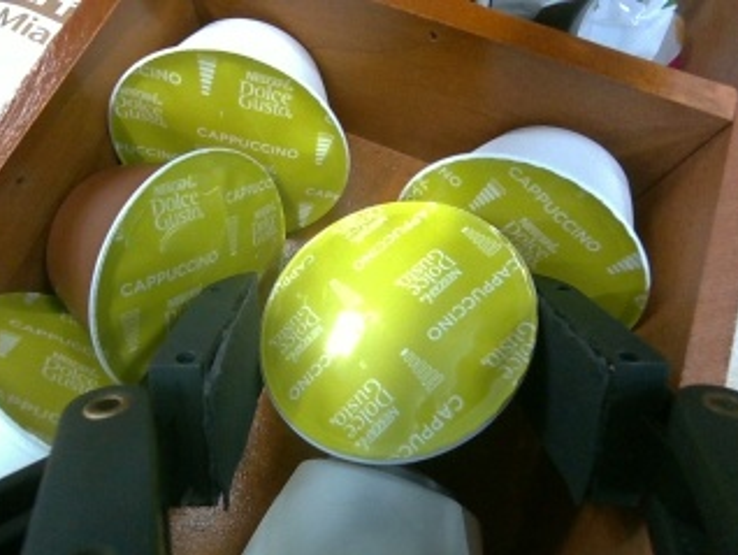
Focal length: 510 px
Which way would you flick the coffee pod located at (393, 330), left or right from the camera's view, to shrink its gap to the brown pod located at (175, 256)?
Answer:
left
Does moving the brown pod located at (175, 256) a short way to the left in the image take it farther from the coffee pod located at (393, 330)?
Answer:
yes
